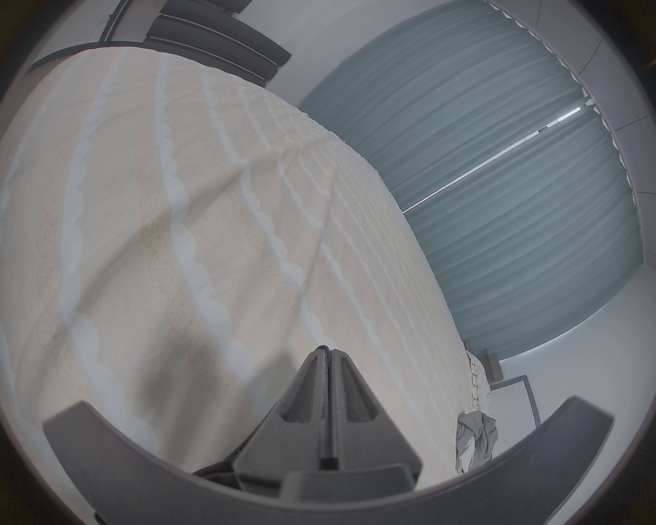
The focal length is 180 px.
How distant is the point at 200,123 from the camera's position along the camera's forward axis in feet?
0.469

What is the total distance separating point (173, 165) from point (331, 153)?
1.425 ft

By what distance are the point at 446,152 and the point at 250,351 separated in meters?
1.685

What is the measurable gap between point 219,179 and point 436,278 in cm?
162.7

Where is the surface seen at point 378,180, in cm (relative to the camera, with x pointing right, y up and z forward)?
(26.7, 43.0, 86.3)

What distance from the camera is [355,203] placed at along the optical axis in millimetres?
391

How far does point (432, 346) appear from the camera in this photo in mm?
405

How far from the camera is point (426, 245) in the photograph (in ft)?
4.457

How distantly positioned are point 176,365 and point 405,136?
176.3cm

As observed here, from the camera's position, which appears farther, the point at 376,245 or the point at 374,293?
the point at 376,245

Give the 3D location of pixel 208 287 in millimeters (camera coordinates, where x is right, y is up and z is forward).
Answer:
(-77, -16, 102)

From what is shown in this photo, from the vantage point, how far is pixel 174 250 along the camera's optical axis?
3.63 inches

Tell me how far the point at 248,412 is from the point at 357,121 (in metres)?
1.943

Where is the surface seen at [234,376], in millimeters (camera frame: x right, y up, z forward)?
(-56, -69, 89)

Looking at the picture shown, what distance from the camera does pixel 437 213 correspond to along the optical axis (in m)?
1.257

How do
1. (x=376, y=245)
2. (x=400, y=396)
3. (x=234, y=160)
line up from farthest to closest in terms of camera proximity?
(x=376, y=245) > (x=400, y=396) > (x=234, y=160)

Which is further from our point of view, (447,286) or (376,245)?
(447,286)

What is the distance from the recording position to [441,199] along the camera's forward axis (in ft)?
3.994

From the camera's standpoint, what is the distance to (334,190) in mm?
330

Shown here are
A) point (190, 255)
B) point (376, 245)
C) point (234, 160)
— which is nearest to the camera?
point (190, 255)

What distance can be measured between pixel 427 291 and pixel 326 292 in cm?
56.8

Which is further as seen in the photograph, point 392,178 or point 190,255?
point 392,178

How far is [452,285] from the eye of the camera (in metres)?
1.312
